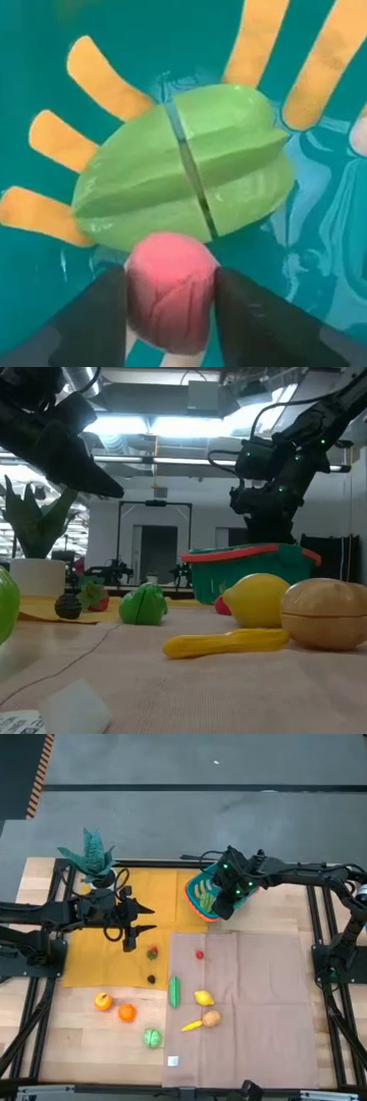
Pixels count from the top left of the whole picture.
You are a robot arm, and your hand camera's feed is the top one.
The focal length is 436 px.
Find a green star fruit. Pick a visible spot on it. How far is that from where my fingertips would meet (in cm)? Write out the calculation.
Where the fingertips would meet: pixel (167, 301), depth ≈ 10.9 cm
Green star fruit: pixel (185, 185), depth ≈ 14.0 cm
Ahead = object depth − fingertip depth = 14.0 − 10.9 = 3.1 cm
Right of the fingertips ≈ 0.9 cm
Down from the fingertips ≈ -3.2 cm
Distance = √(ahead² + right² + down²) = √(3.1² + 0.9² + (-3.2)²) = 4.5 cm
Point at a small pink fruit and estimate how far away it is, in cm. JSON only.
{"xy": [171, 289], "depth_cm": 10.2}
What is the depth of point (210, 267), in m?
0.107
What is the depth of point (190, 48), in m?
0.160
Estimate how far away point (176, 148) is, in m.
0.141
